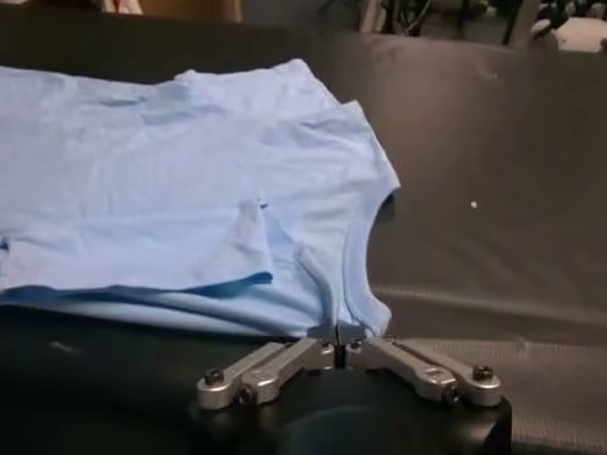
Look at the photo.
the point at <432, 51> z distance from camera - 23 inches
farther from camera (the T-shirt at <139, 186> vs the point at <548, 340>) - The T-shirt at <139, 186>
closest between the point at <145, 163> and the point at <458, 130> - The point at <145, 163>
